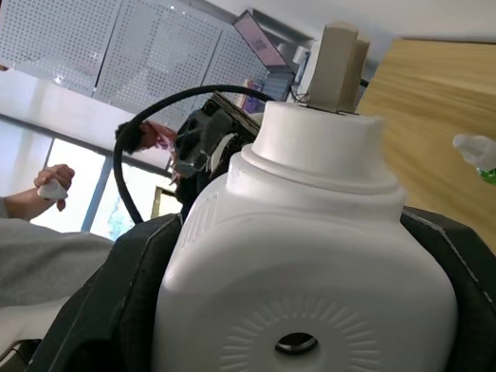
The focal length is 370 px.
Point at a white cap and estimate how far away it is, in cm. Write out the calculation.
Pixel: (484, 153)
Endpoints: (471, 164), (483, 136)
Size in the image = sqrt((483 - 471)^2 + (164 - 136)^2) = 30 px
Real size: about 2.6 cm
Depth = focal length * real size / size in the image = 370 * 2.6 / 30 = 32.1 cm
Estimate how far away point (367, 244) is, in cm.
6.3
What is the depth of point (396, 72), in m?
0.571
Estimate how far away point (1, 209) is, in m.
0.798
